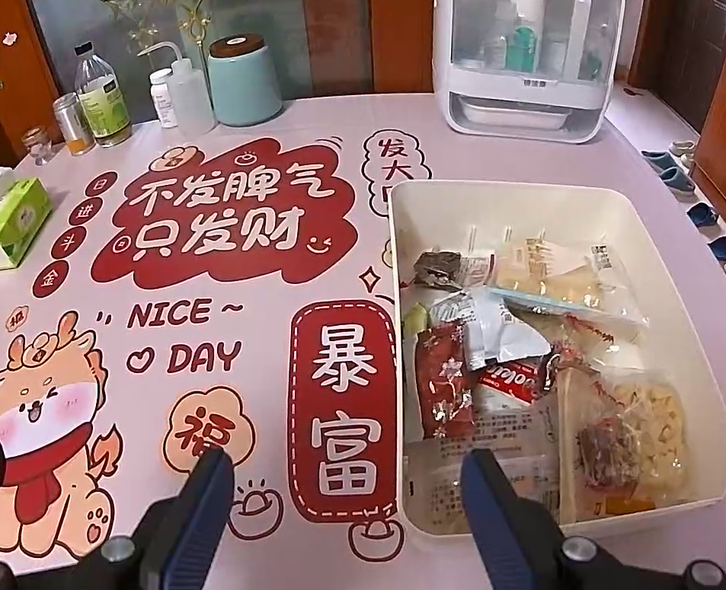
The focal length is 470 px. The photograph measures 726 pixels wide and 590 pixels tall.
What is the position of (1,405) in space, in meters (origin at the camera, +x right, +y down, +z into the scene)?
(-0.385, 0.109, 0.377)

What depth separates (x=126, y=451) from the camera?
349 millimetres

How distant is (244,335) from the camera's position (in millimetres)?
429

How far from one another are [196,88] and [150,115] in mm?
199

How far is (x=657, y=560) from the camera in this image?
0.877ft

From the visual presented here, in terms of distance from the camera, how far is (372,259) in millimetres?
488

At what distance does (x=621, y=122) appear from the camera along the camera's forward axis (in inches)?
88.98

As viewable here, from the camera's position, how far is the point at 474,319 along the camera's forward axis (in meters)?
0.340

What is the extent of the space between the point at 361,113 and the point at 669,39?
3.057 m

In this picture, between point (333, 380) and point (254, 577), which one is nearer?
point (254, 577)

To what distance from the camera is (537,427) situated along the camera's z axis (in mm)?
303

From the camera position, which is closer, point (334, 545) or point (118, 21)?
point (334, 545)

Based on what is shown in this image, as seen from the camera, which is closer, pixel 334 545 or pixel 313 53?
pixel 334 545

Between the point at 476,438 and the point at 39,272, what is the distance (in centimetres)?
56.2

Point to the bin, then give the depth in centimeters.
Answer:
[682, 344], 31.7 centimeters

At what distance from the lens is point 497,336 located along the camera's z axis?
13.31 inches

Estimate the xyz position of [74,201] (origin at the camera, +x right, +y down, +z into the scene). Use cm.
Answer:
(-44.3, -15.5, 61.2)

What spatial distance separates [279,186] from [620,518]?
52.4cm
